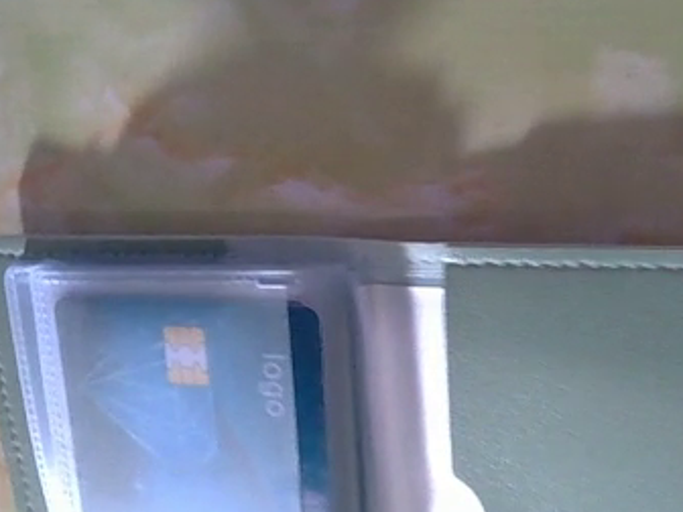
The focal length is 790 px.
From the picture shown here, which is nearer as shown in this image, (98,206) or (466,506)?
(466,506)

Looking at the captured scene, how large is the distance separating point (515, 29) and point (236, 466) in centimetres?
9.2

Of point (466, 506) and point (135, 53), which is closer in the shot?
point (466, 506)

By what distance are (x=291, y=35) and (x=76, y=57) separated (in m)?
0.046

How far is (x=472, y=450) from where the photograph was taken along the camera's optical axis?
136 millimetres

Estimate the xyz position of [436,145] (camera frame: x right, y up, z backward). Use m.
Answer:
(0.016, 0.019, -0.137)

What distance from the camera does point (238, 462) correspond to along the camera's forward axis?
0.490 feet

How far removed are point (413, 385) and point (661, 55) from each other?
0.068m

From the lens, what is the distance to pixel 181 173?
0.521 feet

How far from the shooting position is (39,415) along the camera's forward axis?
0.166 m

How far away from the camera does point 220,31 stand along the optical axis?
0.494 feet

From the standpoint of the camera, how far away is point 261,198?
6.00 inches

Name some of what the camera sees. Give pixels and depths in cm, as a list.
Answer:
- plain pocket panel (614, 474): 13.0 cm

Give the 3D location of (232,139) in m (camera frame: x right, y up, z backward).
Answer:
(-0.020, 0.021, -0.153)

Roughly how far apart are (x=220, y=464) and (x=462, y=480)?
46 millimetres

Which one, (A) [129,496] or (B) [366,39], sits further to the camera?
(A) [129,496]

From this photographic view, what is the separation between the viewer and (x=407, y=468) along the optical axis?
0.141 meters

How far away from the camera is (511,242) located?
0.134m
